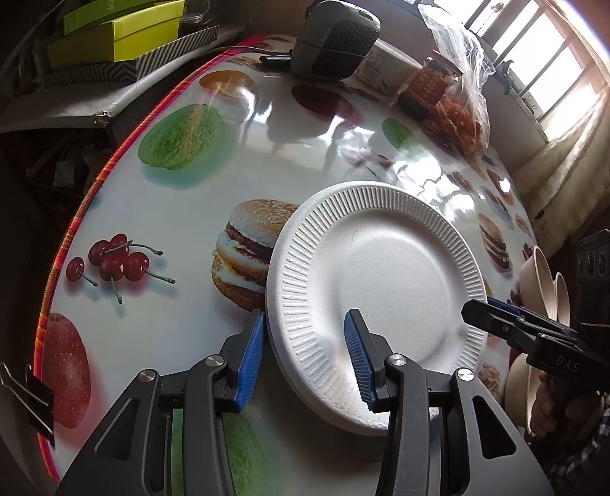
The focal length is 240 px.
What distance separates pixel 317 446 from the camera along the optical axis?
108 mm

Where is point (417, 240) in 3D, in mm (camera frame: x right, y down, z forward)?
(90, -13, 170)

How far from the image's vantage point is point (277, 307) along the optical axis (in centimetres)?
11.7

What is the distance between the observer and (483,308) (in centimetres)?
12.9

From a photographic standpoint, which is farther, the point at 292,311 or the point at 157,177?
the point at 157,177

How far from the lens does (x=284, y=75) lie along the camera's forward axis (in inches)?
9.88

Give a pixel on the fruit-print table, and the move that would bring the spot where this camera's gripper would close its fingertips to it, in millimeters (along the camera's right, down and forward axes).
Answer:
(183, 214), offset (-79, -62, 8)

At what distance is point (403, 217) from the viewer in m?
0.168

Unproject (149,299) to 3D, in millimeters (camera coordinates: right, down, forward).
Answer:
(-89, 25, 113)

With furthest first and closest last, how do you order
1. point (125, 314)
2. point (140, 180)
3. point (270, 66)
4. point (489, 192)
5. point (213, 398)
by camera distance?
point (489, 192) → point (270, 66) → point (140, 180) → point (125, 314) → point (213, 398)

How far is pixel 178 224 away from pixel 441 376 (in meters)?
0.162

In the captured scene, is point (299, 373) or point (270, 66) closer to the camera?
point (299, 373)

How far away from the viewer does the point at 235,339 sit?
9.3 centimetres

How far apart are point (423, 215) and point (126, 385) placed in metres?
0.238

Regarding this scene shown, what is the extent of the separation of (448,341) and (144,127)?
1.030 ft

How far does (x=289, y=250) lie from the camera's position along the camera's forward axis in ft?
0.423

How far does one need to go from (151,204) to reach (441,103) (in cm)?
49.3

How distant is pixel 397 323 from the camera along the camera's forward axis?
139 mm

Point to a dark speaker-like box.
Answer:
(335, 38)
